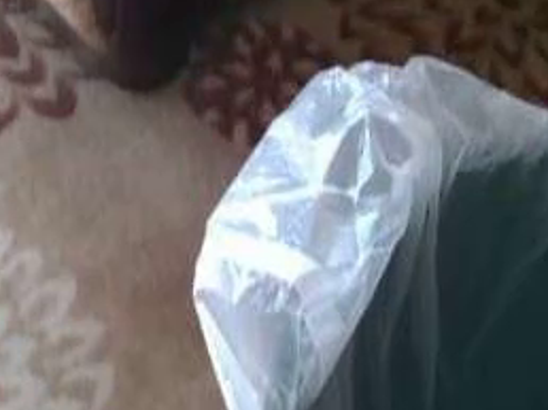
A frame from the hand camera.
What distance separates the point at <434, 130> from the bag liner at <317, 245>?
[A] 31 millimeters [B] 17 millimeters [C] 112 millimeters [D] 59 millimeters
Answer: D
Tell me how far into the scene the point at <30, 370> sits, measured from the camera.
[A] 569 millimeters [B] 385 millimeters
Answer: A
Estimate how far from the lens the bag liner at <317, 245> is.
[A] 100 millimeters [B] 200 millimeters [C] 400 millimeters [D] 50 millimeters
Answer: B
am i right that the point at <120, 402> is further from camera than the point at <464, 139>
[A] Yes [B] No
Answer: A
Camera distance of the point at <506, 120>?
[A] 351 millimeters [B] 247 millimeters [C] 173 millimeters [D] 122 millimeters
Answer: B
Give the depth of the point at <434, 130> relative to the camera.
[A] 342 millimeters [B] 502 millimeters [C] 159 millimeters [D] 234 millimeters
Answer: D
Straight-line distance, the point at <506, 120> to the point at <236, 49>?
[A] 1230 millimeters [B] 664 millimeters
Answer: B
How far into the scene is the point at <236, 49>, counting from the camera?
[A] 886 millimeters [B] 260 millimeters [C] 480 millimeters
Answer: A
